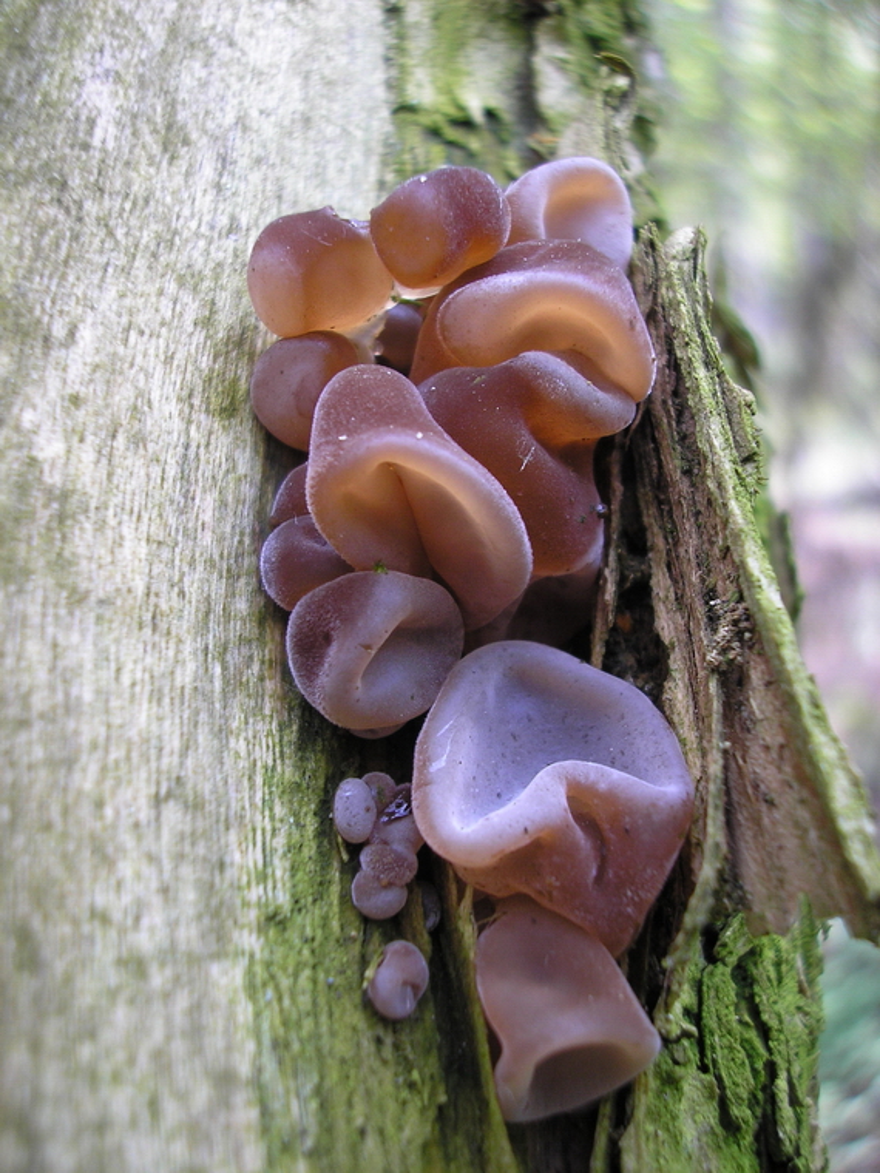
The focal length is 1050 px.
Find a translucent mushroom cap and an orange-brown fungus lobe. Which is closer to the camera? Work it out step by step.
Translucent mushroom cap: pixel (551, 786), depth ≈ 12.3 cm
Orange-brown fungus lobe: pixel (315, 275), depth ≈ 15.0 cm
Depths: 12.3 < 15.0
Answer: translucent mushroom cap
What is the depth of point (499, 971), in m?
0.121
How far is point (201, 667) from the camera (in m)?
0.131
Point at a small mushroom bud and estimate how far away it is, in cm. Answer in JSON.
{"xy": [399, 980], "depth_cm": 12.1}
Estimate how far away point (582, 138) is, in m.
0.209
